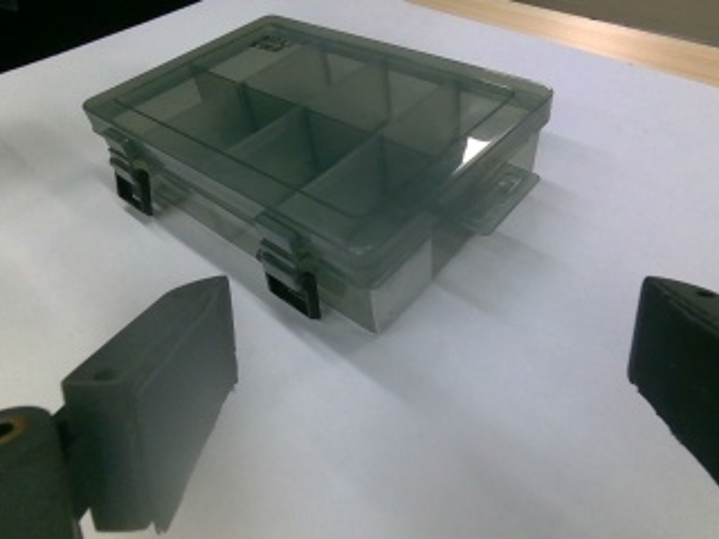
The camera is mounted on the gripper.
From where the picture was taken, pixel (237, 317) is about 208 mm away.
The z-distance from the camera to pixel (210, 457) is 168 mm.
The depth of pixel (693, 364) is 76 mm.
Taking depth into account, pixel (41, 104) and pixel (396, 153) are 312 mm apart.
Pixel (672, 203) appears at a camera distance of 219 mm.
